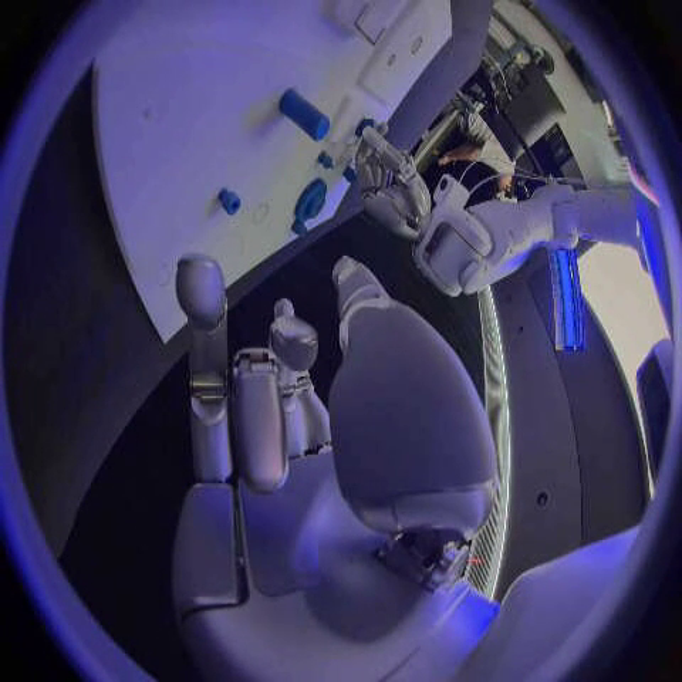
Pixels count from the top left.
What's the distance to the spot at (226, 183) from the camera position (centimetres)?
11.0 centimetres
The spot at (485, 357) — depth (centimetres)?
169.4 centimetres
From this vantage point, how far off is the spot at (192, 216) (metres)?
0.102 metres
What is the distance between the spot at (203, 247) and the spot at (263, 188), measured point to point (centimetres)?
7.2 centimetres
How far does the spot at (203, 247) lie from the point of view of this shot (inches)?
5.4 inches
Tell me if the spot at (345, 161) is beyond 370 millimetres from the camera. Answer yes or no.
No
